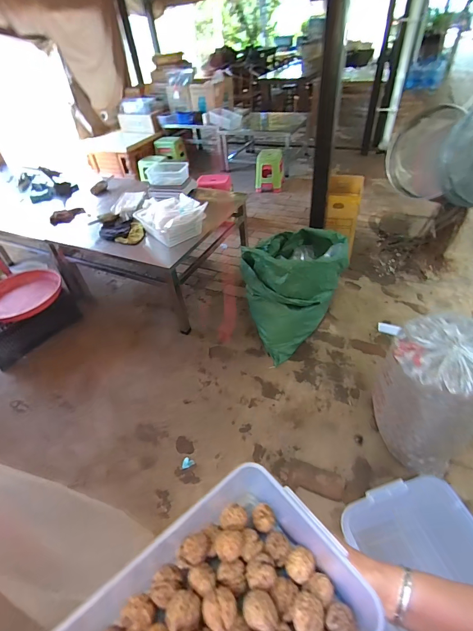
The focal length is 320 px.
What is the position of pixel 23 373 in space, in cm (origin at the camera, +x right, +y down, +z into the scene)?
(-124.8, 34.1, 185.1)

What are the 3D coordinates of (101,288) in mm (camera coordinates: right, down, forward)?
(-1041, -206, 2440)

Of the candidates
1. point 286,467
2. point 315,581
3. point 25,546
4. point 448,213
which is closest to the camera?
point 315,581

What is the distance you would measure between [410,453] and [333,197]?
1.561 metres

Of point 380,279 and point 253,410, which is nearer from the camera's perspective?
point 253,410

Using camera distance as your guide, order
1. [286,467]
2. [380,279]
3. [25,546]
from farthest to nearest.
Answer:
1. [380,279]
2. [286,467]
3. [25,546]

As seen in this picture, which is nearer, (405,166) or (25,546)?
(25,546)

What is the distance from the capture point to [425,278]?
2.226m

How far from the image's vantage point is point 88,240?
2.152m

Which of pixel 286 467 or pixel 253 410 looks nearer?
pixel 286 467

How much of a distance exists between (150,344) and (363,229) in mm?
1914

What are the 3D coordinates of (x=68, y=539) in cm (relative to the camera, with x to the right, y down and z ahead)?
(-46.6, 61.9, 87.4)

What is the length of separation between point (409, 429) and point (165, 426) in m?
1.100

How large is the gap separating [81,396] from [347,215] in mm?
1962

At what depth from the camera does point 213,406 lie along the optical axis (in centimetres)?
165.5

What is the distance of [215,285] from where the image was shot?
7.792ft

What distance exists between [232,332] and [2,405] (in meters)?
1.335

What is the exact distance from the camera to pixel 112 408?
5.506 feet

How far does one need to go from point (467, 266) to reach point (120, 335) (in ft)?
7.666

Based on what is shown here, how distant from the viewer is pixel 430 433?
1130 mm

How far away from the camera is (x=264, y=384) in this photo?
174.3 cm

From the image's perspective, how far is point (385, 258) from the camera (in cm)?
241.2

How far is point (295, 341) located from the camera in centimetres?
180.5
